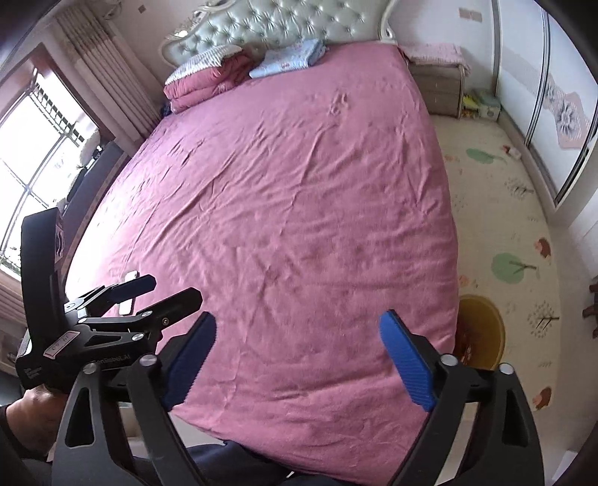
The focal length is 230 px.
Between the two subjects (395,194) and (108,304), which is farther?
(395,194)

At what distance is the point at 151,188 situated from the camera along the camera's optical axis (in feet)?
2.937

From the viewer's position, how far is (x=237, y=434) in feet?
1.034

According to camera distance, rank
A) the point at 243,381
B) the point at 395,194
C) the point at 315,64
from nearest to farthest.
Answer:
1. the point at 243,381
2. the point at 395,194
3. the point at 315,64

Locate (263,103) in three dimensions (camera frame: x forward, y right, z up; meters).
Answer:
(0.931, -0.164, 0.708)

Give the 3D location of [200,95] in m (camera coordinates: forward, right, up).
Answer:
(1.307, -0.718, 1.157)

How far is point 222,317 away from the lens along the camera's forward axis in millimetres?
468

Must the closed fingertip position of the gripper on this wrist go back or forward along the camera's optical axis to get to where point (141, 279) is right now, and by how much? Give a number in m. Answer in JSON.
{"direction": "forward", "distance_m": 0.074}

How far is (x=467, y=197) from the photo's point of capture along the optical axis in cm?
93.7

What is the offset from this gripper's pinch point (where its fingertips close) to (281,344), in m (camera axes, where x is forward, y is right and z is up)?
(0.273, -0.031, -0.138)

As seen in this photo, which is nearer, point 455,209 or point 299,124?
point 299,124

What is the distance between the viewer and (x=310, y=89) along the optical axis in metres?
0.869

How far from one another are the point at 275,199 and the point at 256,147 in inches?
11.46

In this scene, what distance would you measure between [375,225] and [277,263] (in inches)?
8.79

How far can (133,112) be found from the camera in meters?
1.521

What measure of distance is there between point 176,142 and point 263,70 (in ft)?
2.444

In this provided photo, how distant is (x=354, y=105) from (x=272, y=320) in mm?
769

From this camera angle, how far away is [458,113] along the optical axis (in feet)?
3.840

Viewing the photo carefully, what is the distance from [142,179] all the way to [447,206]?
1.368 metres

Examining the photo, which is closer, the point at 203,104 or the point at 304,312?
the point at 304,312

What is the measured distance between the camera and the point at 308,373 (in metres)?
0.361

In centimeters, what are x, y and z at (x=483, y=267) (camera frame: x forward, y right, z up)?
(77.5, 82.8, -7.5)

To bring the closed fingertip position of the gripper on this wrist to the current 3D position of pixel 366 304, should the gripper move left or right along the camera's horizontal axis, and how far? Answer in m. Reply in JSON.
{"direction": "right", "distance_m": 0.124}

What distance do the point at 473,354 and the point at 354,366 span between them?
61.4 cm

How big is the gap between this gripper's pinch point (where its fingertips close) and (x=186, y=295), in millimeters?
83

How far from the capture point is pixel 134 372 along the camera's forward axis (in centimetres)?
6.3

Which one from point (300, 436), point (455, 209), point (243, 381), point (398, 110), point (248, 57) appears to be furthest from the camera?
point (248, 57)
